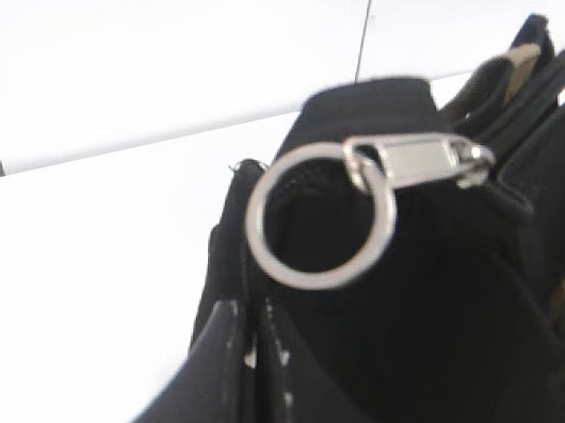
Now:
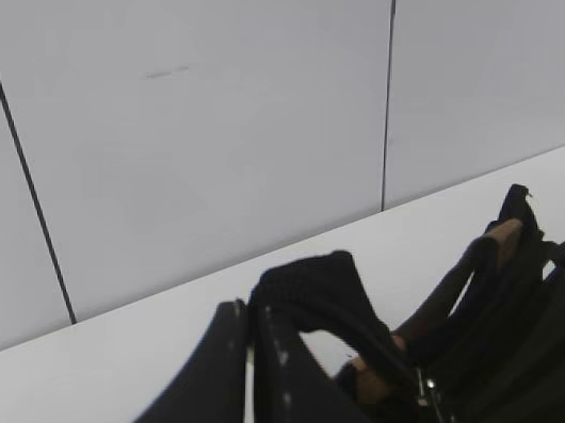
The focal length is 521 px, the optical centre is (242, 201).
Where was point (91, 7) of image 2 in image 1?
out of view
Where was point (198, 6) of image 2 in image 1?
out of view
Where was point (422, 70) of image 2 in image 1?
out of view
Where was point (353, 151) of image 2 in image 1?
[317, 27]
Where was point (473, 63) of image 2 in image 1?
out of view
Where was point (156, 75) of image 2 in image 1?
out of view
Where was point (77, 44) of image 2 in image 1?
out of view
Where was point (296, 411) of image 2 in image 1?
on the gripper
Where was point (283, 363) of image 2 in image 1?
on the gripper
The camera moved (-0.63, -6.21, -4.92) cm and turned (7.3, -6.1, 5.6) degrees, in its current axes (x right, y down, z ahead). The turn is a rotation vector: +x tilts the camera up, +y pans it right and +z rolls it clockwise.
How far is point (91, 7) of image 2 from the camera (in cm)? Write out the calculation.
Match in image 1: out of view, so can't triangulate
Estimated depth ~ 41.1 cm
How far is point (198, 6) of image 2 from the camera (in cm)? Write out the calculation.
Match in image 1: out of view, so can't triangulate
Estimated depth ~ 44.8 cm
